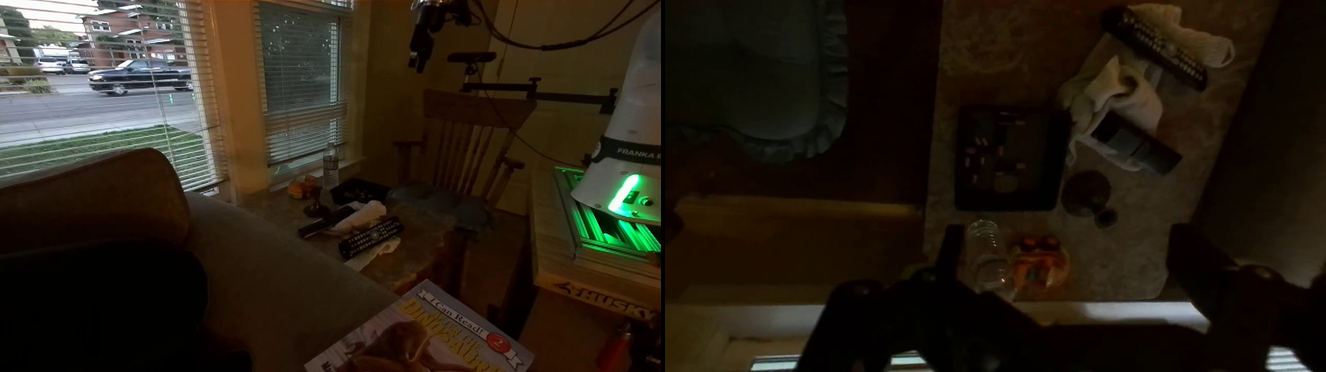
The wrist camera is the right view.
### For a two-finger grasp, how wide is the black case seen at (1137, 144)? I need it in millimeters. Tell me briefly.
Around 50mm, I'd say.

